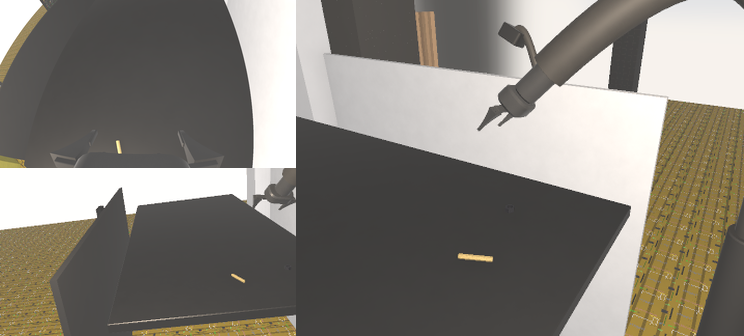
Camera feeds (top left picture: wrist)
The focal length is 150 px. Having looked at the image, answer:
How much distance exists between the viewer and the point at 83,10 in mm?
833

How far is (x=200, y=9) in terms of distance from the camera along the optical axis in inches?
20.81

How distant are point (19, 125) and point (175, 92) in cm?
66.8

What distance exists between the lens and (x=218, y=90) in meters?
0.360

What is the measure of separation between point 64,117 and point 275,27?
832 millimetres

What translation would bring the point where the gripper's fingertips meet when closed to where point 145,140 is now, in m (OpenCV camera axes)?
(0.006, 0.089, 0.198)

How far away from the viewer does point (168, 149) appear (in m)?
0.319

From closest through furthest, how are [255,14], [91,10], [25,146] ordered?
[25,146]
[255,14]
[91,10]

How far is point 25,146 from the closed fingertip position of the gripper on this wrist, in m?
0.689

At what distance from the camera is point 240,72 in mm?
367

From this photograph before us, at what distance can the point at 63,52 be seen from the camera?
0.584 m

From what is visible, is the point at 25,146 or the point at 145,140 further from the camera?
the point at 25,146

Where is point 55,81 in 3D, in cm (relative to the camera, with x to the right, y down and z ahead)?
(-37.3, -0.9, 50.7)

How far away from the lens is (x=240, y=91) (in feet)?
1.125

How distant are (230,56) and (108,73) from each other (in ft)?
1.292

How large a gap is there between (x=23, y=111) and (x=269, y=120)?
3.421 feet

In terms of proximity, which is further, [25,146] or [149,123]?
[25,146]

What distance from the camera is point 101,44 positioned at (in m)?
0.540

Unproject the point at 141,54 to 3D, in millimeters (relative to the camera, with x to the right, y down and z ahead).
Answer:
(-20, -97, 470)

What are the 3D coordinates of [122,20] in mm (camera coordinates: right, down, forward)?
(-111, -278, 589)

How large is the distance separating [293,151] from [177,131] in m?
0.381

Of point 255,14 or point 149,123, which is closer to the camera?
point 149,123

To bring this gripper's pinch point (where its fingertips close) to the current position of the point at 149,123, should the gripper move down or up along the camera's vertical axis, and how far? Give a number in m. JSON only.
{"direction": "down", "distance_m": 0.050}

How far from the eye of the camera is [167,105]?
0.373m

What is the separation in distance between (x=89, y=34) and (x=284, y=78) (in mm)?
803

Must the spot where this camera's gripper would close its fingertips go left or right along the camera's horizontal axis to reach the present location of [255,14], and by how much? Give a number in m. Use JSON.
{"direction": "right", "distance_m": 0.543}

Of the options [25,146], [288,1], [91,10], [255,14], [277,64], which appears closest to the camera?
[288,1]
